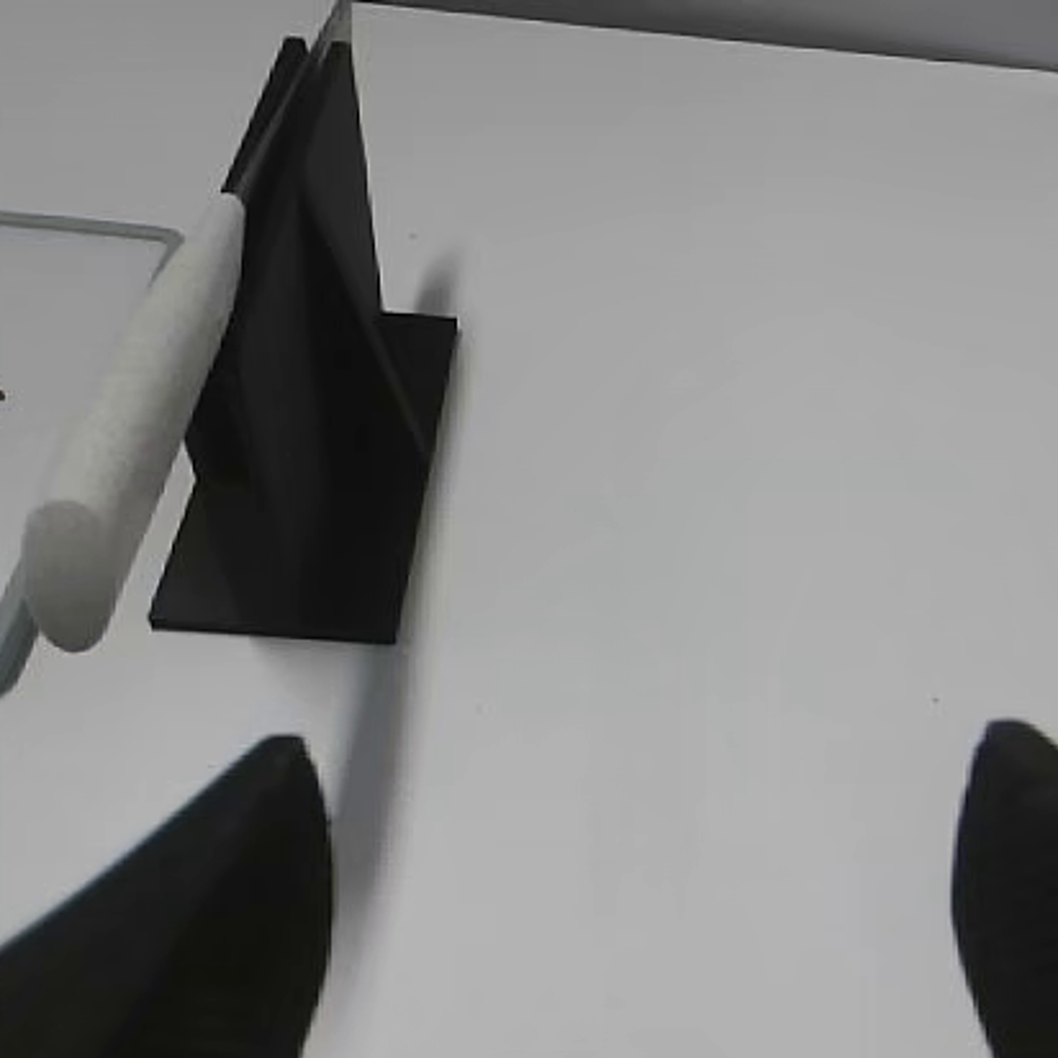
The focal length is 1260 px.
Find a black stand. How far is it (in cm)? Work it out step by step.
Pixel: (319, 409)
Edge pixels: (273, 636), (361, 156)
Size in the image = √((361 − 273)² + (636 − 156)²) = 488 px
Actual size ≈ 16.8 cm
Depth = focal length × actual size / size in the image = 1260 × 16.8 / 488 = 43.4 cm
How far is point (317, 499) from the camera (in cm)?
40.5
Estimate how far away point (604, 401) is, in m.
0.481
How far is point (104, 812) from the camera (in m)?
0.366
